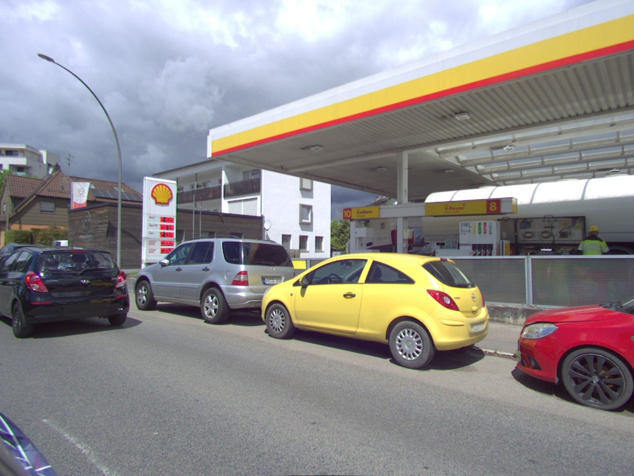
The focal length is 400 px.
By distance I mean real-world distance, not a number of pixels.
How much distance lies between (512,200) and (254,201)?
22417 mm

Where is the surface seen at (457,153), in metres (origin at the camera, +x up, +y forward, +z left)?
(3.22, 15.35, -5.51)

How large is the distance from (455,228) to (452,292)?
10.2 metres

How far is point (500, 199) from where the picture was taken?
39.3 ft

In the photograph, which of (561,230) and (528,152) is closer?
(561,230)

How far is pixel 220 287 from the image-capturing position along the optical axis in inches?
306

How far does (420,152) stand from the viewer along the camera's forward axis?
1482cm

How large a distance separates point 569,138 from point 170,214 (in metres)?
18.8

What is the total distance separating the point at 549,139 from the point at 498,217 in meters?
3.11

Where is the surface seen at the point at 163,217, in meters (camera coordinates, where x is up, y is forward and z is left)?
(1.07, 21.55, 8.29)

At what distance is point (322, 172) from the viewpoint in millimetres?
18815

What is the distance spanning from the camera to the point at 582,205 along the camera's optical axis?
39.2ft

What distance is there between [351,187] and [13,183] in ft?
123

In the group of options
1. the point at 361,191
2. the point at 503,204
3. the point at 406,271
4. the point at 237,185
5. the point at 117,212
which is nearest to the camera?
the point at 406,271

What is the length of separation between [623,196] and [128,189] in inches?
1955

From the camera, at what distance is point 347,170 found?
18.4 metres

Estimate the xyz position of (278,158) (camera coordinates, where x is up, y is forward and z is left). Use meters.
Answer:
(3.14, 16.12, 1.56)

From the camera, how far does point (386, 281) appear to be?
17.8 ft

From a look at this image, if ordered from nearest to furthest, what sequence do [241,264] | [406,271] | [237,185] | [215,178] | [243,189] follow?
[406,271] < [241,264] < [243,189] < [237,185] < [215,178]

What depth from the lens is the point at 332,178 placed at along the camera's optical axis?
20314 mm

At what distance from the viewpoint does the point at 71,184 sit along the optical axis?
138 ft

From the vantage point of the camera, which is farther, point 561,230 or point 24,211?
point 24,211

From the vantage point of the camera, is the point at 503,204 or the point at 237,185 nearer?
the point at 503,204
